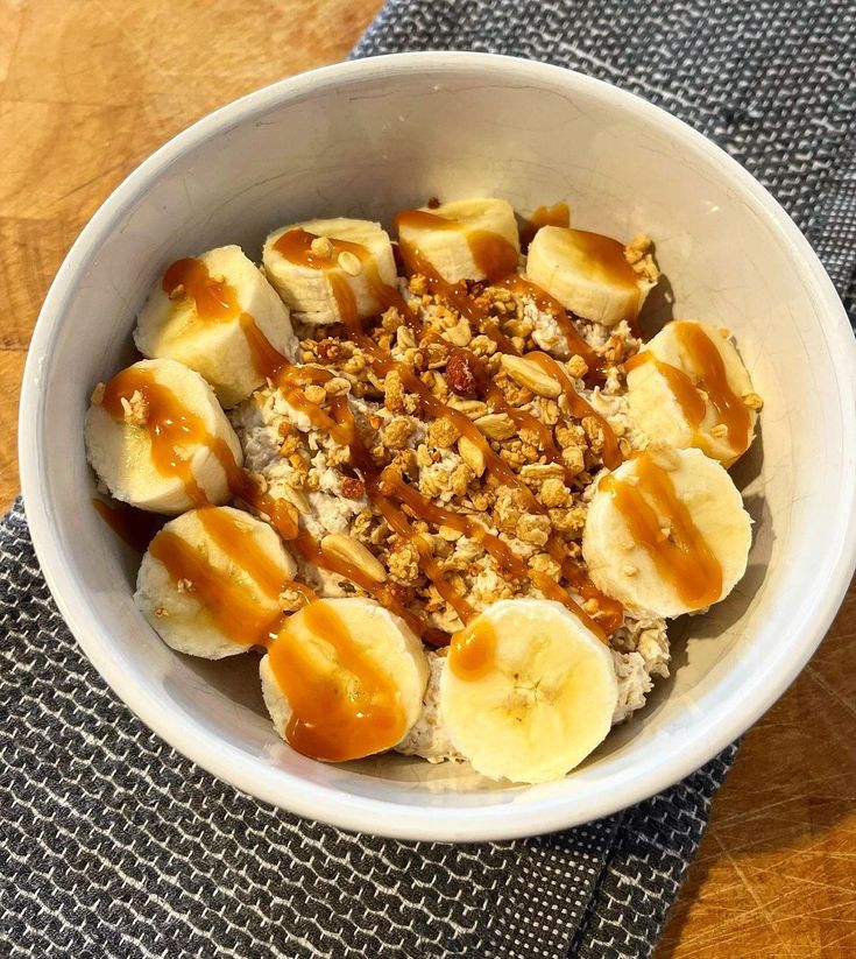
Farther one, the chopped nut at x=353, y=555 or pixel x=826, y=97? Pixel x=826, y=97.
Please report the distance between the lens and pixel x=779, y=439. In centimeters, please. 25.1 cm.
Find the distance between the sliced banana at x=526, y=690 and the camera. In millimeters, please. 233 mm.
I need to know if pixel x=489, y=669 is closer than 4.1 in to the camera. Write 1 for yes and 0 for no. 0
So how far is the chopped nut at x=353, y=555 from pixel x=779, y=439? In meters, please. 0.084 m.
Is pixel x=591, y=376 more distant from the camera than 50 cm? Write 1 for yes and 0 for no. 0
